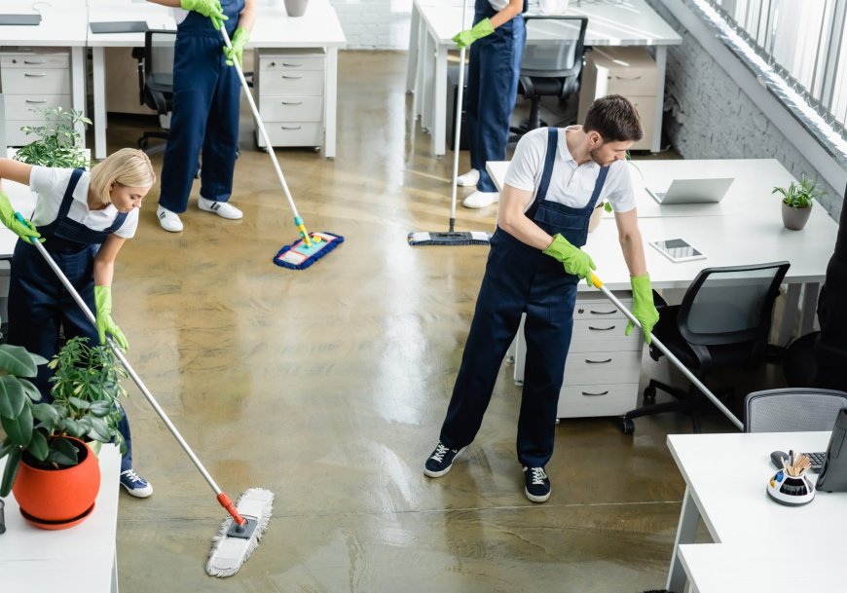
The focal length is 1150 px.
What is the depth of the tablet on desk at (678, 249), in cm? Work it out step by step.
Opposite edges: (650, 244), (705, 258)
Physical span ~ 23.1 cm
Apparent span = sqrt((705 - 650)**2 + (258 - 244)**2) = 57 px
Depth = focal length * physical span / apparent span = 1150 * 23.1 / 57 = 466.1 cm
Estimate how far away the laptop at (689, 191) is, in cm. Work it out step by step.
Opposite edges: (645, 188), (731, 186)
Physical span ~ 37.6 cm
Apparent span = sqrt((731 - 645)**2 + (188 - 186)**2) = 86 px
Depth = focal length * physical span / apparent span = 1150 * 37.6 / 86 = 502.8 cm
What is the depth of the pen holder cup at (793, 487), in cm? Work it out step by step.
Opposite edges: (766, 489), (815, 489)
Physical span ~ 13.2 cm
Apparent span = 815 - 766 = 49 px
Depth = focal length * physical span / apparent span = 1150 * 13.2 / 49 = 309.8 cm
